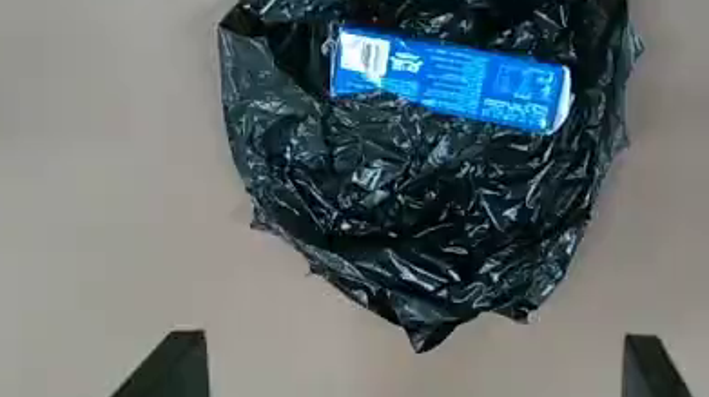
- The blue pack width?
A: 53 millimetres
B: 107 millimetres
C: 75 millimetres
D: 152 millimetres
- A
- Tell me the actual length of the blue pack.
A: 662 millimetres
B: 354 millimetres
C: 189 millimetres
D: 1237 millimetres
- C
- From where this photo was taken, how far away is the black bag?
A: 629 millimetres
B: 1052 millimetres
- A
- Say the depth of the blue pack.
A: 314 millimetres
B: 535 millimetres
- B
